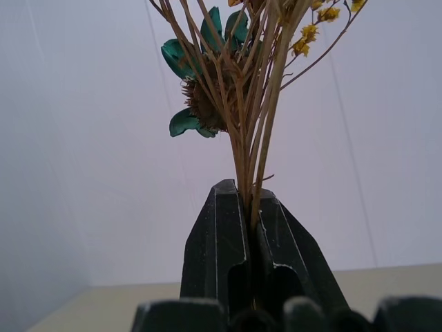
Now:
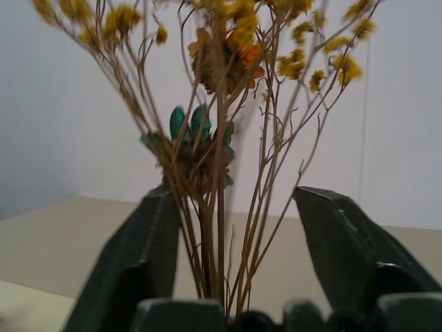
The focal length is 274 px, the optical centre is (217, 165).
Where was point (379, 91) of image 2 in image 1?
[370, 139]
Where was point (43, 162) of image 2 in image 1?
[60, 258]
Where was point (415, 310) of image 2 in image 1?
on the gripper
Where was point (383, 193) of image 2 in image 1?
[403, 237]
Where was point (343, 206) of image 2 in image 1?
on the gripper
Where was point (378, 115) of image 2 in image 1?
[375, 161]
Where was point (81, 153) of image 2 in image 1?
[96, 244]
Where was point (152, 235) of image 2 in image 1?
on the gripper
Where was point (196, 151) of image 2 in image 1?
moved
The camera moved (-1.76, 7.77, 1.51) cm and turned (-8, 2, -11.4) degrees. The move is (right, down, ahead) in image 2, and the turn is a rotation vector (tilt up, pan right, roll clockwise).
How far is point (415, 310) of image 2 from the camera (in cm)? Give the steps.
Same point in image 1: it moves with the camera, so can't triangulate
Depth by eye ≈ 5.4 cm
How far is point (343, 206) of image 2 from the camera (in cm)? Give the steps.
Same point in image 1: it moves with the camera, so can't triangulate
Depth by eye ≈ 7.7 cm
